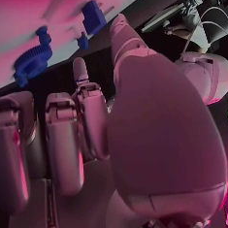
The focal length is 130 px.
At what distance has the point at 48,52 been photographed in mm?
167

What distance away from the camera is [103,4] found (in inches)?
5.50

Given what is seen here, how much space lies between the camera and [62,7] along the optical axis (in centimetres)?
9.8

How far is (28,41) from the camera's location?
127mm

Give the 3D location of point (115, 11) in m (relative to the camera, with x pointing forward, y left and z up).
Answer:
(0.193, -0.003, 0.139)

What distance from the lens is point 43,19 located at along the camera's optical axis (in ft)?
0.350

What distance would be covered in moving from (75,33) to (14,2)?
14.6 cm

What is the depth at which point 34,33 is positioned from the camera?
0.121 m

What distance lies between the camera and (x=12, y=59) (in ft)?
0.443

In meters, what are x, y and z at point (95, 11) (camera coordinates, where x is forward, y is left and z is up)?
(0.115, 0.020, 0.083)

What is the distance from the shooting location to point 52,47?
19.1 cm

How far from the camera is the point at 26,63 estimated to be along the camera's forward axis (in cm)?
15.1

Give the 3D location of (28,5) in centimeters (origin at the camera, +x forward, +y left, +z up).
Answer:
(7.5, 7.0, 6.5)
